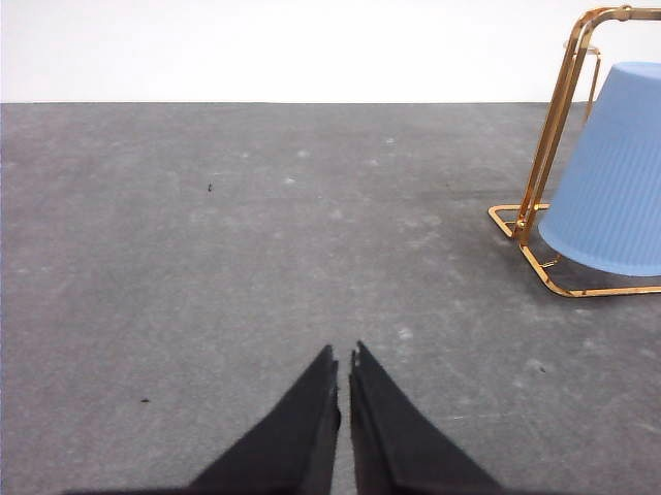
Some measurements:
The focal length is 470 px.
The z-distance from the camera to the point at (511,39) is 67.7 centimetres.
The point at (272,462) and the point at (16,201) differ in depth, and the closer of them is the point at (272,462).
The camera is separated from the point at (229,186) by 45.7 centimetres.
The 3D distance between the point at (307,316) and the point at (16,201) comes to 30.0 centimetres.
